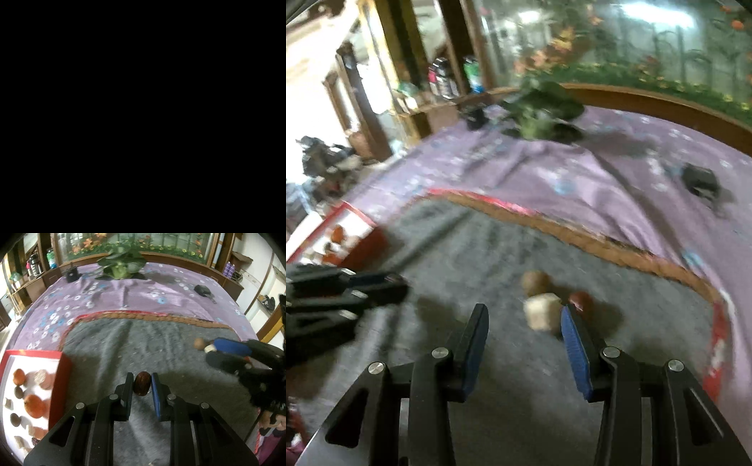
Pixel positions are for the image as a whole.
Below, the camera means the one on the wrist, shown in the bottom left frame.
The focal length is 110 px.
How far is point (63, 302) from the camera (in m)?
0.240
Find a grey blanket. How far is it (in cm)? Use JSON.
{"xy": [143, 349], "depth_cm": 16.6}
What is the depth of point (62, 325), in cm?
19.1
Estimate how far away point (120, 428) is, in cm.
10.5
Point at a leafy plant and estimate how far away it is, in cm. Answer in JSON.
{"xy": [121, 267], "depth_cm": 25.9}
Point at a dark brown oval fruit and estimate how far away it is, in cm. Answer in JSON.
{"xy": [141, 385], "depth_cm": 10.7}
